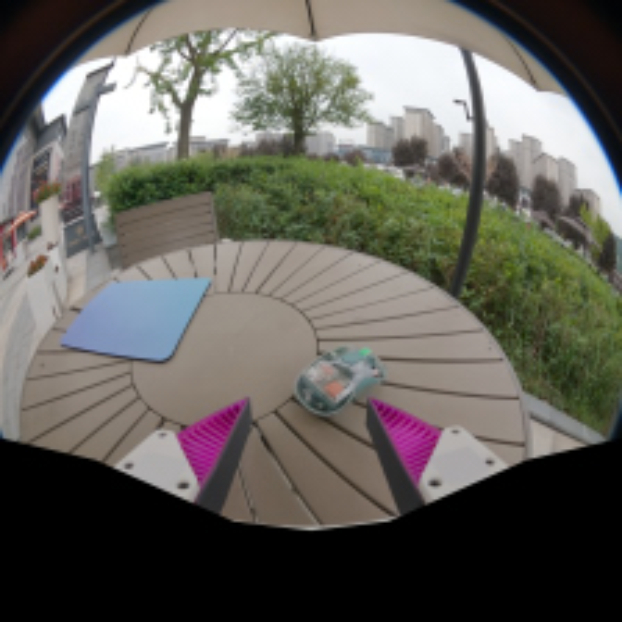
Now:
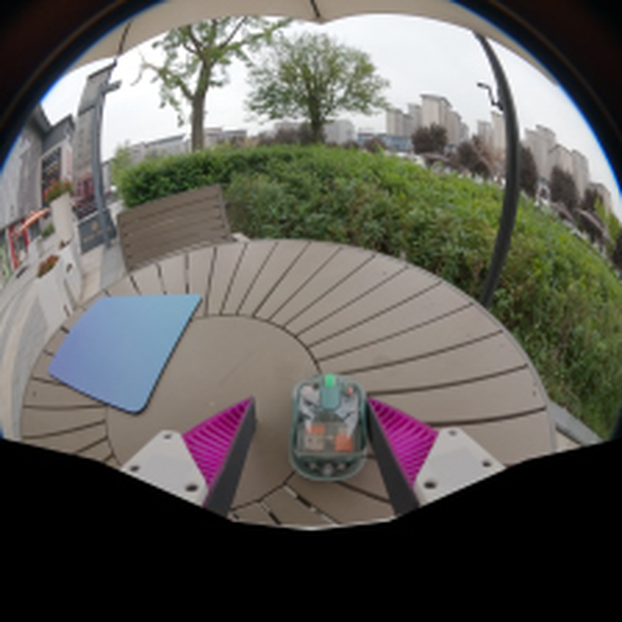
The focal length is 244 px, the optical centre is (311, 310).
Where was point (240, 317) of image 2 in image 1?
[246, 294]
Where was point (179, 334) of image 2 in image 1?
[195, 306]
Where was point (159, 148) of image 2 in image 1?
[143, 155]
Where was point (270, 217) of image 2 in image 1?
[252, 227]
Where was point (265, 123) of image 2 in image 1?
[248, 134]
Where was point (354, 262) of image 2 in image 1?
[334, 256]
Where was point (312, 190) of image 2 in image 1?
[293, 201]
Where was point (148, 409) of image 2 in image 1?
[174, 358]
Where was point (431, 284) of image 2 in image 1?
[400, 273]
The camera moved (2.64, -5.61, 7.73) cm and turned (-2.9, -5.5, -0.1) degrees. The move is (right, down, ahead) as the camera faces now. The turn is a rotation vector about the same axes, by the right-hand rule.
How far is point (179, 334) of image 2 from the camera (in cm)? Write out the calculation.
Match in image 1: (195, 306)
Lens distortion: too large to triangulate
Depth by eye ~ 27.3 cm
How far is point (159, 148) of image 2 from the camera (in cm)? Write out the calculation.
Match in image 1: (143, 155)
Lens distortion: too large to triangulate
Depth by eye ~ 342.3 cm
